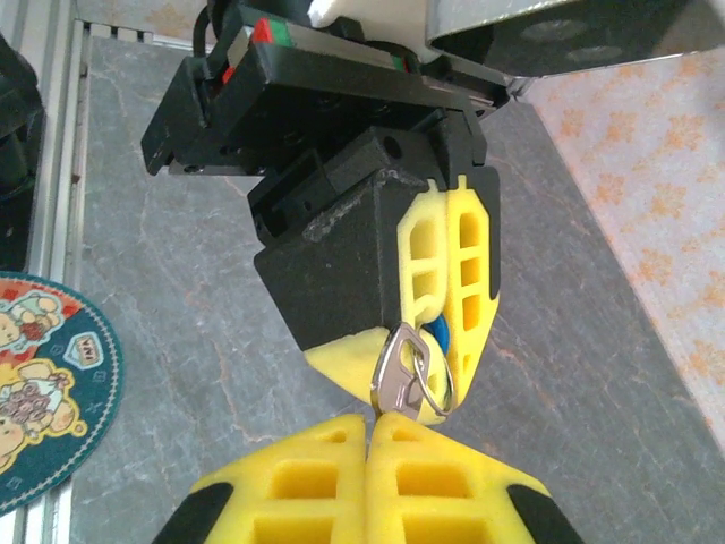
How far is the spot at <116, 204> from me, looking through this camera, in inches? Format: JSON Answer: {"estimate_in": 16.9}
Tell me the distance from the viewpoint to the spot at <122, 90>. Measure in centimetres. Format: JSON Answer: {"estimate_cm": 49.9}
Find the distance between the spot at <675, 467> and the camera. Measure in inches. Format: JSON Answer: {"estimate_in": 20.4}
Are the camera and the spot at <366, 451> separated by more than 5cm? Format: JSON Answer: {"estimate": true}
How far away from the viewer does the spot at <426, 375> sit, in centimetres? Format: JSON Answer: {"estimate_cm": 11.3}
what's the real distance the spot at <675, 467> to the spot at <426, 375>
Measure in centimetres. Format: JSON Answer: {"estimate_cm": 57.6}
